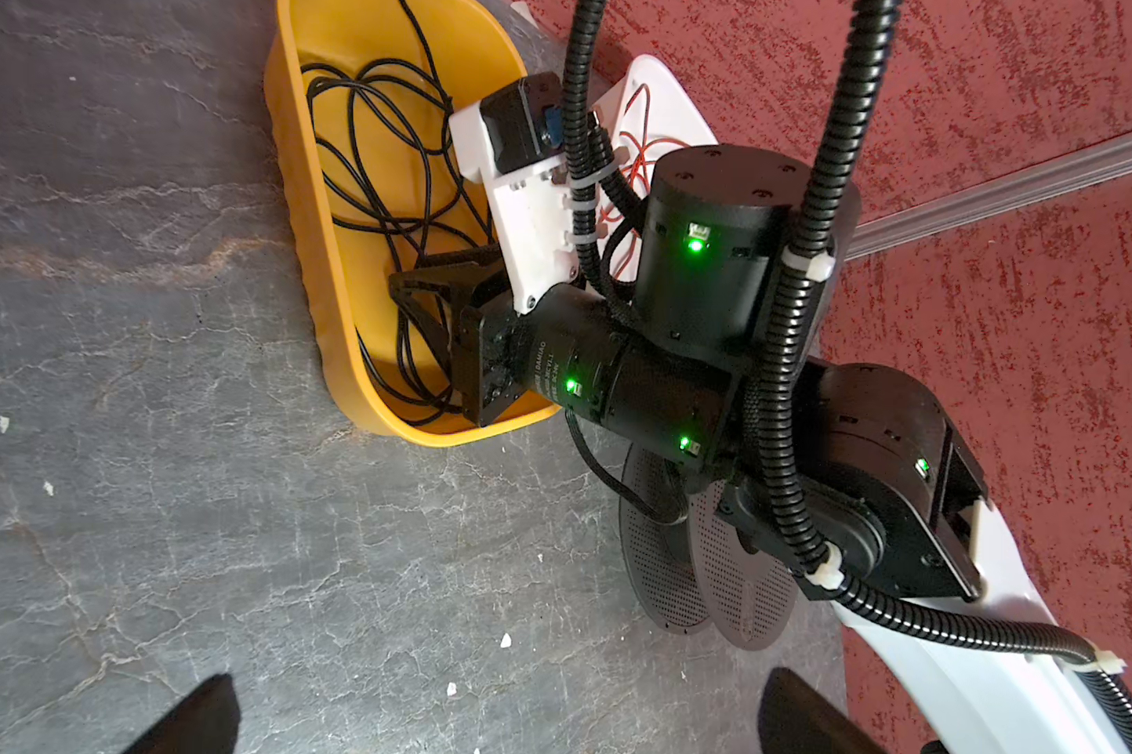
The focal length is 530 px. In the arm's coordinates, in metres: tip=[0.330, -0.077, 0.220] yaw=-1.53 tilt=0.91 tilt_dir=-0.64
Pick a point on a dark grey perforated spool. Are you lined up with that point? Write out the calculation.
Dark grey perforated spool: at (658, 552)
Going straight down, the gripper lands at: (214, 587)
Gap right in the picture ≈ 0.360 m
Gap up in the picture ≈ -0.001 m
Picture right, in the arm's axes = (cos(yaw), sin(yaw)) = (cos(-1.53), sin(-1.53)) = (0.041, -0.999)
Picture up, in the arm's axes = (-sin(yaw), cos(yaw)) = (0.999, 0.041)
Move = gap right × picture right + gap up × picture up = 0.360 × (0.041, -0.999) + (-0.001) × (0.999, 0.041) = (0.014, -0.360) m
Target = tip + move = (0.330, -0.077) + (0.014, -0.360) = (0.344, -0.437) m
Length of the move = √(0.014² + (-0.360)²) = 0.360 m
Lined up (within 0.02 m)? 0.360 ≥ 0.02, so no
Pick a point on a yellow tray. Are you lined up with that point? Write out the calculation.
Yellow tray: at (344, 23)
Going straight down, the gripper lands at: (214, 587)
Gap right in the picture ≈ 0.036 m
Gap up in the picture ≈ 0.300 m
Picture right, in the arm's axes = (cos(yaw), sin(yaw)) = (cos(-1.53), sin(-1.53)) = (0.041, -0.999)
Picture up, in the arm's axes = (-sin(yaw), cos(yaw)) = (0.999, 0.041)
Move = gap right × picture right + gap up × picture up = 0.036 × (0.041, -0.999) + 0.300 × (0.999, 0.041) = (0.301, -0.024) m
Target = tip + move = (0.330, -0.077) + (0.301, -0.024) = (0.631, -0.101) m
Length of the move = √(0.301² + (-0.024)²) = 0.302 m
Lined up (within 0.02 m)? 0.302 ≥ 0.02, so no
